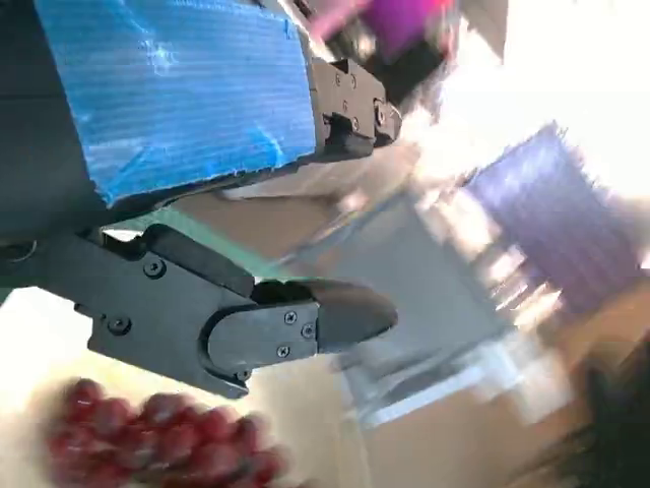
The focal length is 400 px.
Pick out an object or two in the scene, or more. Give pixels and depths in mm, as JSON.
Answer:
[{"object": "grapes", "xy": [152, 437], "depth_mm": 201}]

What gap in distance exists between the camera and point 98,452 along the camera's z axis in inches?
7.59

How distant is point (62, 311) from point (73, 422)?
0.067 m

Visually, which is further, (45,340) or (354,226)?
(354,226)

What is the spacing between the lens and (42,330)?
213 millimetres

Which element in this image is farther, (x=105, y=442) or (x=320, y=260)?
(x=320, y=260)

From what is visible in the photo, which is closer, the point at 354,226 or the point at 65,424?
the point at 65,424

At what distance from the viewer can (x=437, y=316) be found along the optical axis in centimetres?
103.2

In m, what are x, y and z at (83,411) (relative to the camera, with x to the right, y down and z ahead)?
(-0.118, 0.081, 0.193)

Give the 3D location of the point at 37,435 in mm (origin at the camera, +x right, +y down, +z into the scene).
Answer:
(-135, 89, 186)

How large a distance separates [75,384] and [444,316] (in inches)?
36.94

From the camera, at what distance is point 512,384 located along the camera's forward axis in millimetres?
1119

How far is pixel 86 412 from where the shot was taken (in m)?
0.193

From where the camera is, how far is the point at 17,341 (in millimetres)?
201

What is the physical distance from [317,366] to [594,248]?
1.403m

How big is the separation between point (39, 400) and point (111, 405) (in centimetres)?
3.5

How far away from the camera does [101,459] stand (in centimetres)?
19.2

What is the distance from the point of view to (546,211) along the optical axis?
1374mm
